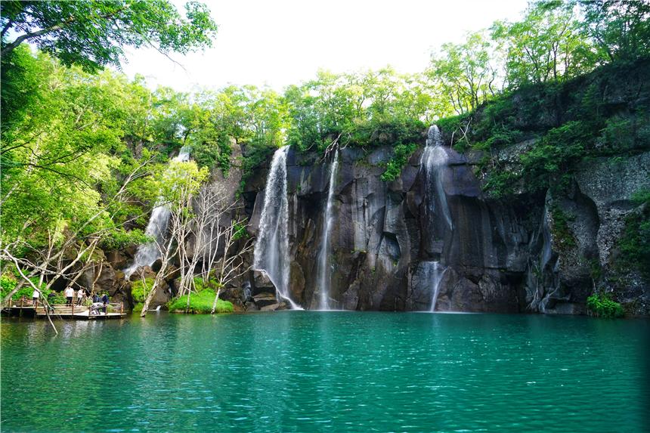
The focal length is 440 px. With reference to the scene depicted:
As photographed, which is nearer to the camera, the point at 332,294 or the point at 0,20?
the point at 0,20

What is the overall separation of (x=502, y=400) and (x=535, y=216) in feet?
74.1

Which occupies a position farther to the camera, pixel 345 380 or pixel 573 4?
pixel 573 4

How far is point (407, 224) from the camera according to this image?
30.9 metres

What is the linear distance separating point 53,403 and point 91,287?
25212mm

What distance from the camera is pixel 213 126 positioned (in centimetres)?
4109

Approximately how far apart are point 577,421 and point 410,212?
24.7 m

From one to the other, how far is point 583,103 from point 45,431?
27417 millimetres

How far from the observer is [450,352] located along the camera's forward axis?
12.0 m

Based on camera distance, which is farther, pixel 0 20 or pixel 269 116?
pixel 269 116

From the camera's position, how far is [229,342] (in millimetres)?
14625

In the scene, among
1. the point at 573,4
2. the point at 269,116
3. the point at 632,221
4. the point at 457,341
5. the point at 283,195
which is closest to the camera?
the point at 457,341

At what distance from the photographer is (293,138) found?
35562 mm

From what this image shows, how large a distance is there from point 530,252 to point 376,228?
10.3 metres

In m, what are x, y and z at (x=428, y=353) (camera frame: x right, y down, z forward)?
(2.83, 3.75, 12.09)

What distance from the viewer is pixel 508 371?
31.5 ft

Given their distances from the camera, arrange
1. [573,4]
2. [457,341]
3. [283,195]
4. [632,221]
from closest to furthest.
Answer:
[457,341] < [632,221] < [573,4] < [283,195]

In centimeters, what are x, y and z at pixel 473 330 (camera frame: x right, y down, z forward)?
(570, 438, 1694)

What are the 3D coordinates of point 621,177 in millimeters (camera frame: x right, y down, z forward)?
(14862, -1969, 22094)

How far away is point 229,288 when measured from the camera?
1335 inches

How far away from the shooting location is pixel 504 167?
27766 millimetres

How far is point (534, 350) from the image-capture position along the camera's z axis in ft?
40.0

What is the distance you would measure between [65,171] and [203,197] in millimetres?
17128
